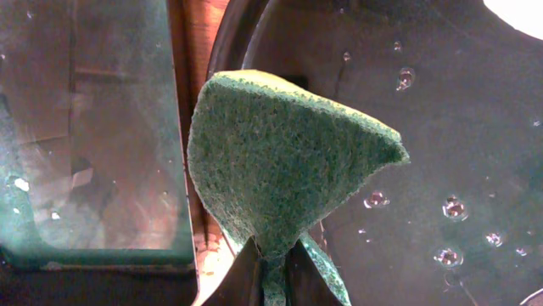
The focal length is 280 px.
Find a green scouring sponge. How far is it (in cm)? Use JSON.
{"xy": [287, 150], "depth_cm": 8.0}
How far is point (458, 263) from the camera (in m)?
0.210
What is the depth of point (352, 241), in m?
0.210
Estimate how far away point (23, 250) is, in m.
0.229
